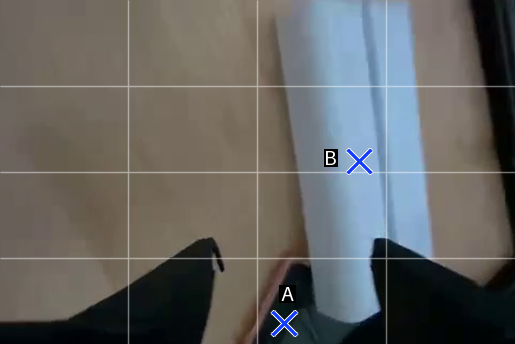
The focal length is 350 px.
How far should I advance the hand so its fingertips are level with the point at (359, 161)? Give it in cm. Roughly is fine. approx. 10 centimetres
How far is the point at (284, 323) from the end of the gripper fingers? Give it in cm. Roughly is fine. approx. 13 centimetres
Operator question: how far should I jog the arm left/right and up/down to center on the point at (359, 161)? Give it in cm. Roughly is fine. right by 5 centimetres, then up by 0 centimetres
